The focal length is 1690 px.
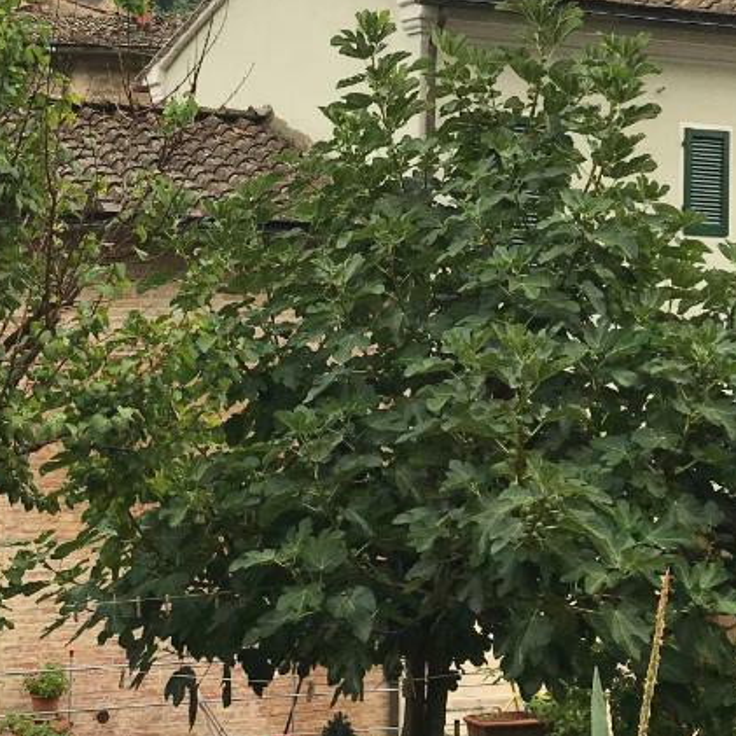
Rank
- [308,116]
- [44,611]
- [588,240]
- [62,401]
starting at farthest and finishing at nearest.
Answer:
[308,116] → [44,611] → [588,240] → [62,401]

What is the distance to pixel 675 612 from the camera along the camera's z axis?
27.9 ft

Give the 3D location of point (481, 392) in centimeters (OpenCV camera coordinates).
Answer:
(57, 12, 859)

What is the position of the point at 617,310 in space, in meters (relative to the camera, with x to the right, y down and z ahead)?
(1.33, -0.31, 9.04)

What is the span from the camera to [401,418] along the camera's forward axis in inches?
349

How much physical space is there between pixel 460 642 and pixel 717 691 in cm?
156

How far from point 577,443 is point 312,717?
6207 mm

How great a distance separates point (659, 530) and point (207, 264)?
257cm

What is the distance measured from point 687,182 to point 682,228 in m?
6.82

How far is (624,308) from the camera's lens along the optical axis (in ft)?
29.6

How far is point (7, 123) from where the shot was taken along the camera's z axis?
778 cm

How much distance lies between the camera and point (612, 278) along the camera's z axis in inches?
352

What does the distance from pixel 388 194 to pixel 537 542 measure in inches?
93.5

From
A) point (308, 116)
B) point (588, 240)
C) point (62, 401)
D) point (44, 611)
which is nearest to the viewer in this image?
point (62, 401)

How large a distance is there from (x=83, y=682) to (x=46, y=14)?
6.84m

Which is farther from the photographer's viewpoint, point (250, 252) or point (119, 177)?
point (119, 177)

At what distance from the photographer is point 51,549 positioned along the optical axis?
8.36 m

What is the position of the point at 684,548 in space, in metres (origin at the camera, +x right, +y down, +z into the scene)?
(1.57, 0.89, 8.55)

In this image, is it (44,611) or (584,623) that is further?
(44,611)

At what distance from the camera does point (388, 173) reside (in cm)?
936

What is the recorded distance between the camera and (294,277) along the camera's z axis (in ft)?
31.0

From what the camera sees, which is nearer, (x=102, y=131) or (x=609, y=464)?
(x=609, y=464)

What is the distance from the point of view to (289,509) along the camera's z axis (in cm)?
897
